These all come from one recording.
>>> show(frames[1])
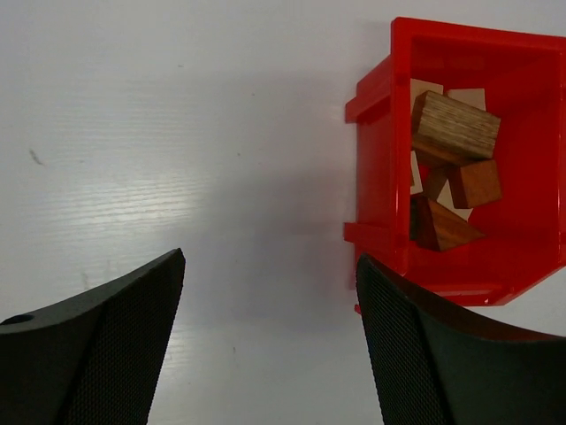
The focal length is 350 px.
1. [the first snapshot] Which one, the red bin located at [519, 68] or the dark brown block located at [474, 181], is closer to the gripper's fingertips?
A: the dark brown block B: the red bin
A
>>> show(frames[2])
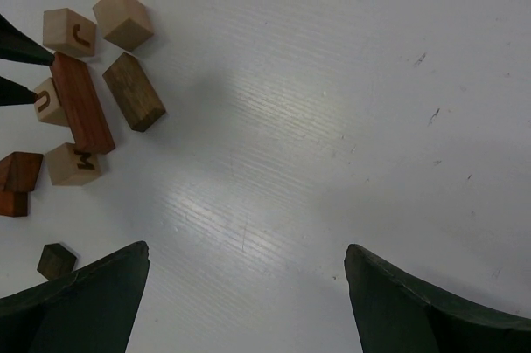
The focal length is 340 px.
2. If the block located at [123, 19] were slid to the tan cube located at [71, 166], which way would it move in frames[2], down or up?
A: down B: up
A
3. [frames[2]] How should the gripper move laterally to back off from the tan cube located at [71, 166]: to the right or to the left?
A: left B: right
B
